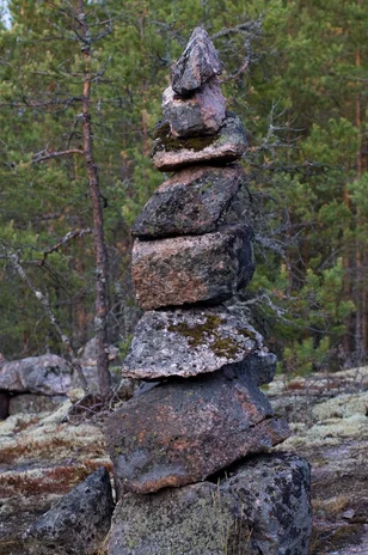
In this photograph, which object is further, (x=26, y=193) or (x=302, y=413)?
(x=26, y=193)

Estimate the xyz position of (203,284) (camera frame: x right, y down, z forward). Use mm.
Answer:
(196, 66, 7394)

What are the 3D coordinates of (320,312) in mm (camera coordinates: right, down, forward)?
(2873, 742, 15586)

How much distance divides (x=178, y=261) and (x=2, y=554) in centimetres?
390

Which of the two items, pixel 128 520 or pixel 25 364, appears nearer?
pixel 128 520

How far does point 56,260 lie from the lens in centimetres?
1880

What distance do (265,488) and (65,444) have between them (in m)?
8.60

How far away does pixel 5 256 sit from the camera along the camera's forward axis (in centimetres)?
1724

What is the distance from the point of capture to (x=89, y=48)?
16873 mm

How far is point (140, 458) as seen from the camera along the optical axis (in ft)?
23.1

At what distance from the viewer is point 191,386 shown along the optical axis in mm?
7316

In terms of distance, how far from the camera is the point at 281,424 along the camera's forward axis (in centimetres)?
748

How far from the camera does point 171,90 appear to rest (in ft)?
26.5

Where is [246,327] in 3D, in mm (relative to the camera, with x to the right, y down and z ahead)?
(642, 508, 7587)

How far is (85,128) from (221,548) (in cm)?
1214

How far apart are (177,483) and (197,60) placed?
4272 millimetres

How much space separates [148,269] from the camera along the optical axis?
25.1 feet

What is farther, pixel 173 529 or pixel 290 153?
pixel 290 153

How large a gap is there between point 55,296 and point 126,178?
1040cm

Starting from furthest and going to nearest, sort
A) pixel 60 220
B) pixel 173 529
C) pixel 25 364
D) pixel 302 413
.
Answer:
pixel 60 220
pixel 25 364
pixel 302 413
pixel 173 529

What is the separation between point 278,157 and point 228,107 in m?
1.82

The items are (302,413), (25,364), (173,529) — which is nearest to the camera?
(173,529)

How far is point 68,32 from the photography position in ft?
54.4
